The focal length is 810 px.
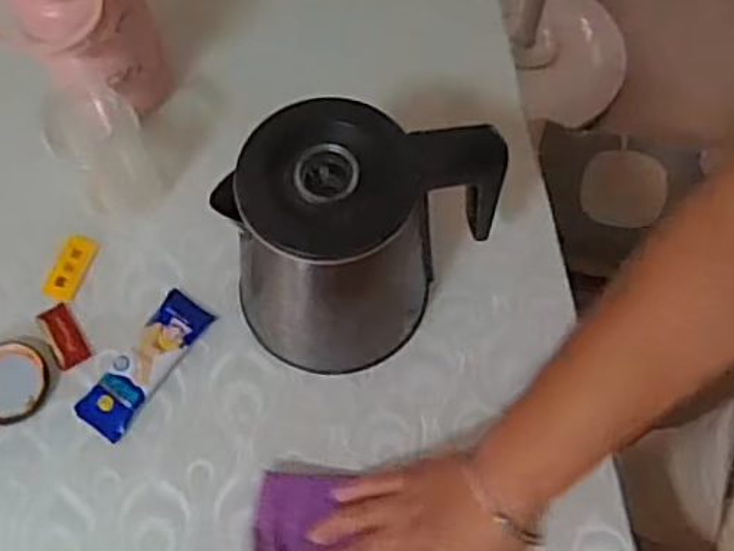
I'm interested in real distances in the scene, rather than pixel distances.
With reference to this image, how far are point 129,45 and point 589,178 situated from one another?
77.1 cm

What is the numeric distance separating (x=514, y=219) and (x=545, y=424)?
0.23 m

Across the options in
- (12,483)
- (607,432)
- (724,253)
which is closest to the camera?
(724,253)

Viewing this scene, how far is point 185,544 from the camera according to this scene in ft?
1.87

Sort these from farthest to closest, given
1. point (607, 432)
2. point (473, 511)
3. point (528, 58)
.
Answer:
point (528, 58) > point (473, 511) > point (607, 432)

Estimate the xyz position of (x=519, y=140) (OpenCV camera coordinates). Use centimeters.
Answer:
(12.7, -11.3, 68.5)

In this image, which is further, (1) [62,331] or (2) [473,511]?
(1) [62,331]

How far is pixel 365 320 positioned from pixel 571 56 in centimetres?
111.1

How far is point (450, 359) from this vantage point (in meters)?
0.62

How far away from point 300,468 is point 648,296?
0.28m

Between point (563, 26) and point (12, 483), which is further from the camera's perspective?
point (563, 26)

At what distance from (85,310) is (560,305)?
1.230ft

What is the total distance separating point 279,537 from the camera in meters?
0.56

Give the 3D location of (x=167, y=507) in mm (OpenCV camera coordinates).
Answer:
(-144, 167, 578)

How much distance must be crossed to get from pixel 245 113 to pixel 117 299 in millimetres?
209

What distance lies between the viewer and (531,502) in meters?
0.49

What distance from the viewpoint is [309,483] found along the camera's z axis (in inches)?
22.46

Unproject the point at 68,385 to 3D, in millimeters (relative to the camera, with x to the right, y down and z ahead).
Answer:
(-228, 84, 608)

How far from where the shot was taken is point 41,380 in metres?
0.60

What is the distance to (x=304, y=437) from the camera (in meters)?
0.60

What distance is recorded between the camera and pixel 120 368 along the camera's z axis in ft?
1.97

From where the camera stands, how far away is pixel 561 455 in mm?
477

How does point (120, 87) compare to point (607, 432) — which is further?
point (120, 87)
